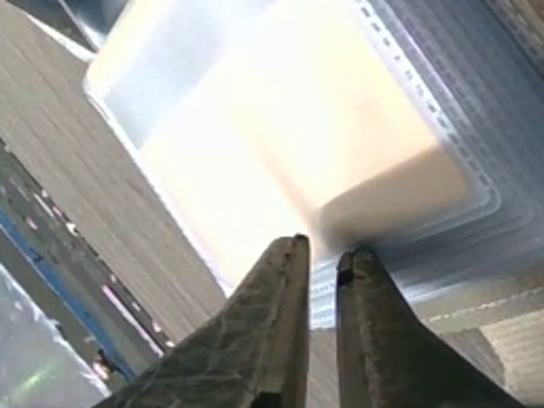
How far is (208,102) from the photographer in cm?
15.1

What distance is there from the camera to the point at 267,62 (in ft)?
0.431

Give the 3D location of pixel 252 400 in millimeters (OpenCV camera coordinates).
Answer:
(-1, 18, 84)

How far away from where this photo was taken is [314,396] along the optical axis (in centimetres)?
25.6

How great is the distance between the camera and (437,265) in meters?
0.135

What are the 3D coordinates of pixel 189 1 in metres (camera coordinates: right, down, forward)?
(-0.012, -0.031, 0.138)

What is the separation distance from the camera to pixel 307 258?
14.3 cm

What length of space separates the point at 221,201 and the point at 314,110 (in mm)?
43

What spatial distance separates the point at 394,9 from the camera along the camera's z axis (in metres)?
0.110

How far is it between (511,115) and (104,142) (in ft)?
0.521

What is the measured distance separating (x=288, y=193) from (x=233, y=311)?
0.041 metres

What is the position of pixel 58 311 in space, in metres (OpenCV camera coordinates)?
(-0.088, 0.045, 0.394)

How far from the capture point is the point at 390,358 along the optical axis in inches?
3.71

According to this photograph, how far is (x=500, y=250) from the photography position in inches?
4.84

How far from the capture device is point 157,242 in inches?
10.65

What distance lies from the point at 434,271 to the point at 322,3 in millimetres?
46
